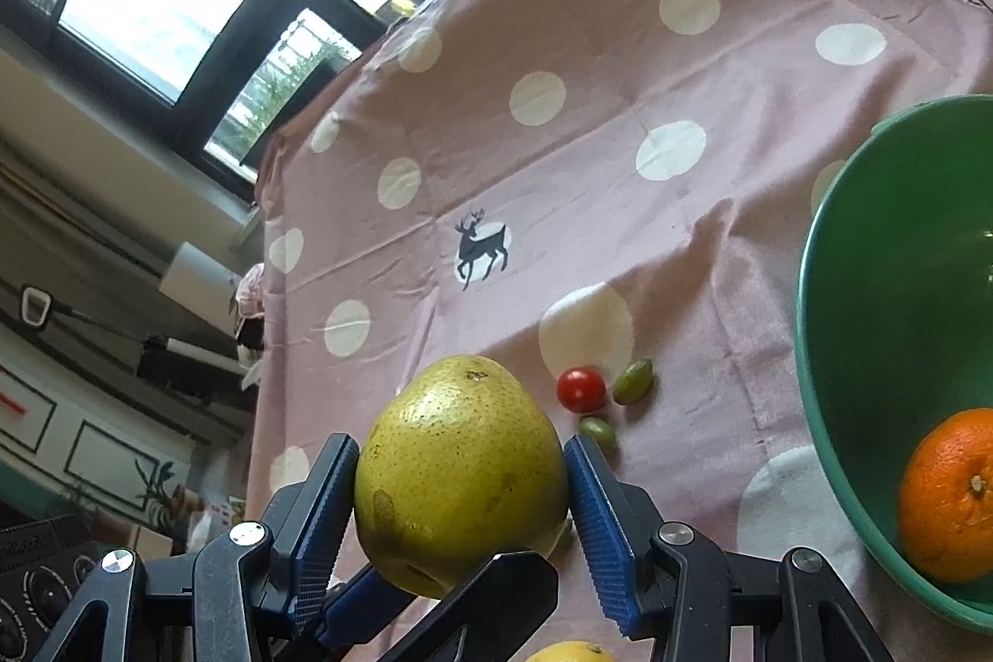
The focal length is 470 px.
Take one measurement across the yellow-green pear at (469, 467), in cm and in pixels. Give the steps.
Real size: about 5.1 cm
Endpoints: (354, 514), (556, 432)
Size in pixels = sqrt((556 - 354)^2 + (514 - 432)^2) = 218 px
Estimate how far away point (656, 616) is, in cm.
6.1
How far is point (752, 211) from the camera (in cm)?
21.8
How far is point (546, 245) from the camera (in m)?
0.380
